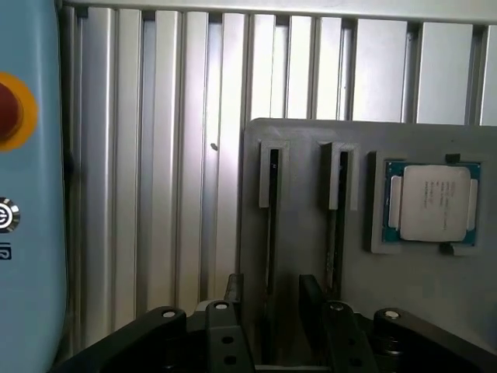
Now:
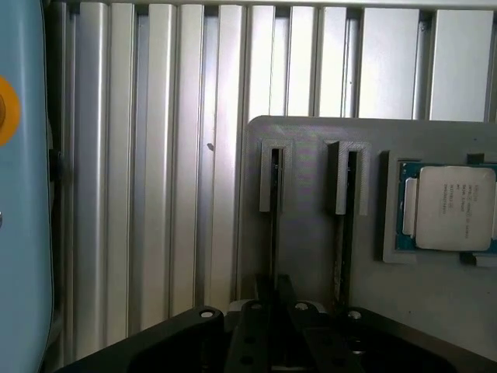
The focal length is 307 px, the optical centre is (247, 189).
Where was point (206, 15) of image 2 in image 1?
[211, 22]
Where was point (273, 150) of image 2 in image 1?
[272, 150]
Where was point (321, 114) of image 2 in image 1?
[317, 116]
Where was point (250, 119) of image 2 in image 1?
[250, 120]
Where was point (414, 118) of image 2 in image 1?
[402, 120]
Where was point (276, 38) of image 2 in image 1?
[277, 45]
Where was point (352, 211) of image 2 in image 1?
[343, 207]
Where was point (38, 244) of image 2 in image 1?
[56, 238]
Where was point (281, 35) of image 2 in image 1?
[281, 42]
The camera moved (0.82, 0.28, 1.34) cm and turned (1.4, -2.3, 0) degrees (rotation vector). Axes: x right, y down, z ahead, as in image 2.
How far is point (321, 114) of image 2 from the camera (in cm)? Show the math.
Match in image 1: (317, 116)
Lens distortion: small
Corrected for the turn = (317, 116) rotated by (-1.4, 2.3, 0) degrees = (330, 123)
Disparity in x = 330 - 321 = 9 px, too small to triangulate
Depth by eye ≈ 17.2 cm
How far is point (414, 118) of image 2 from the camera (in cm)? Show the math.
Match in image 1: (402, 120)
Lens distortion: small
Corrected for the turn = (402, 120) rotated by (-1.4, 2.3, 0) degrees = (417, 126)
Disparity in y = 126 - 118 = 8 px, too small to triangulate
Depth by eye ≈ 17.0 cm
